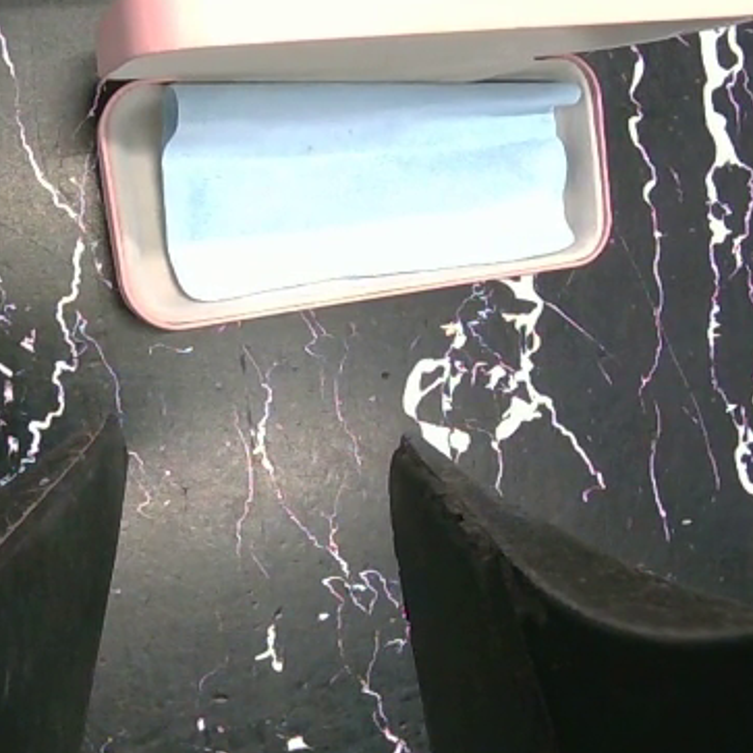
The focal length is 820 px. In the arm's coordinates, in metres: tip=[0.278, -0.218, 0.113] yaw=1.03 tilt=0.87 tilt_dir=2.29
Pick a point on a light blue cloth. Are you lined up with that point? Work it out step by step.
Light blue cloth: pixel (293, 181)
Going straight down, the gripper lands at: (149, 389)
Error right in the image ≈ 0.043 m
Error up in the image ≈ 0.062 m
Image right, in the arm's axes = (cos(yaw), sin(yaw)) = (cos(1.03), sin(1.03)) = (0.515, 0.857)
Image up, in the arm's axes = (-sin(yaw), cos(yaw)) = (-0.857, 0.515)
Move = error right × image right + error up × image up = 0.043 × (0.515, 0.857) + 0.062 × (-0.857, 0.515) = (-0.031, 0.069) m
New position = tip + move = (0.278, -0.218) + (-0.031, 0.069) = (0.247, -0.149) m
Length of the move = √((-0.031)² + 0.069²) = 0.076 m
Lined up (within 0.02 m)? 0.076 ≥ 0.02, so no
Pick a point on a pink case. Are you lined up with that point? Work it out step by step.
Pink case: pixel (413, 19)
Going straight down, the gripper lands at: (149, 389)
Error right in the image ≈ 0.038 m
Error up in the image ≈ 0.084 m
Image right, in the arm's axes = (cos(yaw), sin(yaw)) = (cos(1.03), sin(1.03)) = (0.515, 0.857)
Image up, in the arm's axes = (-sin(yaw), cos(yaw)) = (-0.857, 0.515)
Move = error right × image right + error up × image up = 0.038 × (0.515, 0.857) + 0.084 × (-0.857, 0.515) = (-0.052, 0.076) m
New position = tip + move = (0.278, -0.218) + (-0.052, 0.076) = (0.226, -0.142) m
Length of the move = √((-0.052)² + 0.076²) = 0.092 m
Lined up (within 0.02 m)? 0.092 ≥ 0.02, so no
